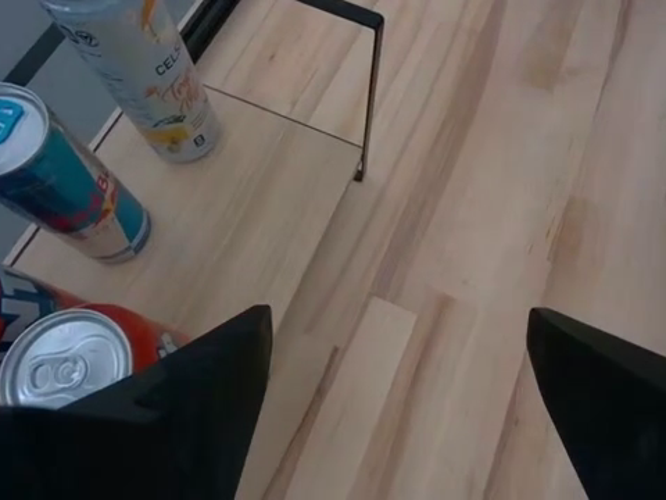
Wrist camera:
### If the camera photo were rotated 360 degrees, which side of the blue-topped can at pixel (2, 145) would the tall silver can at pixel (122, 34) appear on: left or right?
right

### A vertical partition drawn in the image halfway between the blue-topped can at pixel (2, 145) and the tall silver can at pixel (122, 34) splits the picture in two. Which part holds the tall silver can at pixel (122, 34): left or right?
right

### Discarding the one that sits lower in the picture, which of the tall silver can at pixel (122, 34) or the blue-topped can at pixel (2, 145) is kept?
the tall silver can

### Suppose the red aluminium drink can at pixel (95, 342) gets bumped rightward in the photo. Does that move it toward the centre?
yes

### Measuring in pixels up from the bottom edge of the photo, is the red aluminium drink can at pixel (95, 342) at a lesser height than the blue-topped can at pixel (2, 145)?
yes

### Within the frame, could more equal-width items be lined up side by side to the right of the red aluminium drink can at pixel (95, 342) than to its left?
yes

